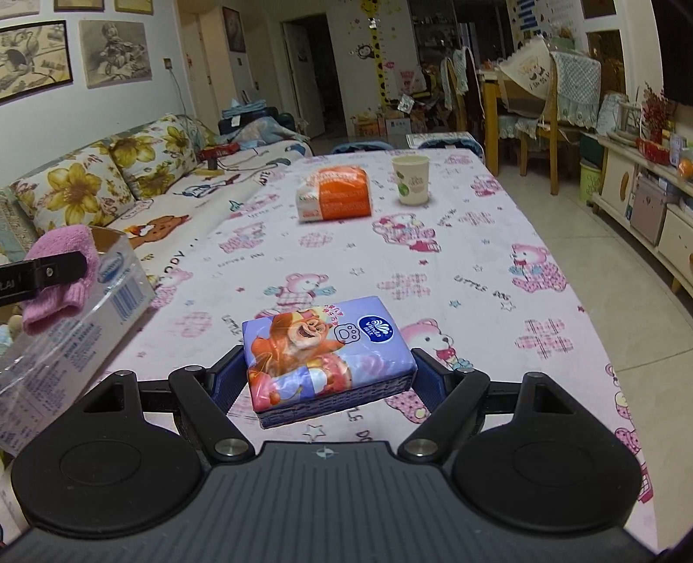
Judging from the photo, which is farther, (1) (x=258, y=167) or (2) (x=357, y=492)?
(1) (x=258, y=167)

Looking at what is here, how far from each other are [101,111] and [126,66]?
13.25 inches

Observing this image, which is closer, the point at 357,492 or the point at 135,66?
the point at 357,492

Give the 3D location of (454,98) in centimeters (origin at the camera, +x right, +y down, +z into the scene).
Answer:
(82.0, -135.1, 204.0)

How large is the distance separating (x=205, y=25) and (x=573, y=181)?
309.7cm

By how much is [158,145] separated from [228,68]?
1628 millimetres

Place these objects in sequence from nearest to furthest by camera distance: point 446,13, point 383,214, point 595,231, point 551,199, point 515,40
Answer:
point 383,214
point 595,231
point 551,199
point 515,40
point 446,13

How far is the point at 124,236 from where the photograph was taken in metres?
0.250

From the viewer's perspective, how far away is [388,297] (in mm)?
284

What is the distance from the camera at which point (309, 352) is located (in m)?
0.110

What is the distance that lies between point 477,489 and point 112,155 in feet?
4.653

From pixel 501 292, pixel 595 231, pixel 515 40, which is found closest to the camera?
pixel 501 292

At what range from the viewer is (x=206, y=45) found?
203.1cm

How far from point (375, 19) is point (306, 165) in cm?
333.8

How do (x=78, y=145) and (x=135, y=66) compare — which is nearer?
(x=78, y=145)

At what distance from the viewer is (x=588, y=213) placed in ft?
4.294

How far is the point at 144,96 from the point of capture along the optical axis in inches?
51.66

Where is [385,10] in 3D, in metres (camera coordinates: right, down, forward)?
(0.501, -3.045, 2.679)

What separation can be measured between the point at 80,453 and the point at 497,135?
2126 mm

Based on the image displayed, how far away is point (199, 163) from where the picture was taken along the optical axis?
1539mm

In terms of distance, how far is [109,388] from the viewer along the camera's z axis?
0.223 ft

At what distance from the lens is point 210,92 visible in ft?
7.461

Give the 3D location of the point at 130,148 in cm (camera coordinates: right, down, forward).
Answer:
(-87.2, -54.2, 102.5)
